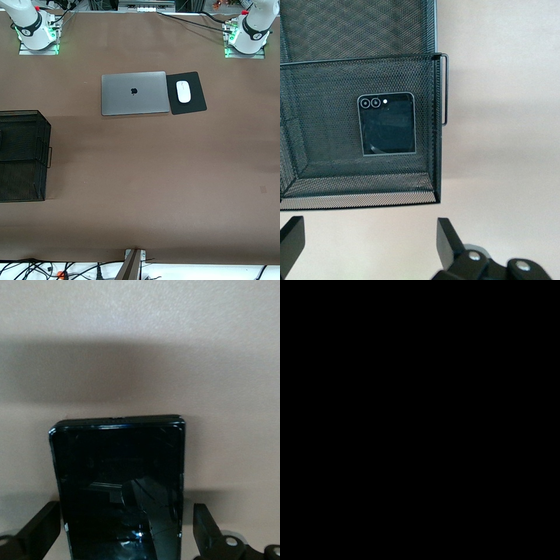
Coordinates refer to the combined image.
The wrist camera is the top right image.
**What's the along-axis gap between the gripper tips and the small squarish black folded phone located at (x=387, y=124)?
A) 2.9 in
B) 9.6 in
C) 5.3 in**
C

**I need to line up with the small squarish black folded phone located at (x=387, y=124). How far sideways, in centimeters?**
Right by 1.1 cm.

